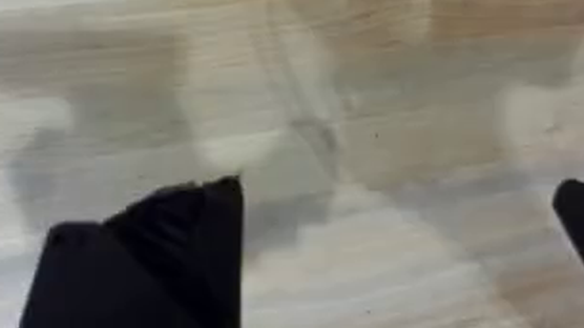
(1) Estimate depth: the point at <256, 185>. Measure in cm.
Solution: 45.2 cm
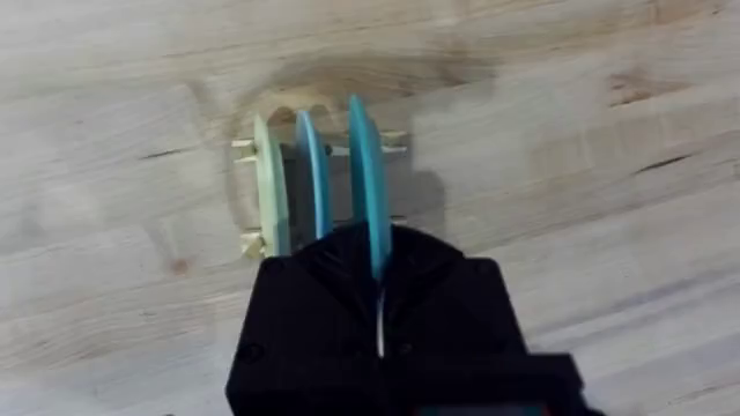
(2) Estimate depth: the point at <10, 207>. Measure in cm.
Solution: 29.9 cm
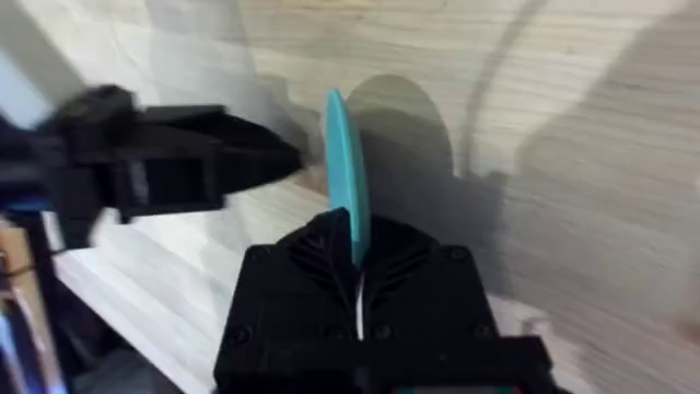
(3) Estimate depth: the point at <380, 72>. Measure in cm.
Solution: 22.8 cm
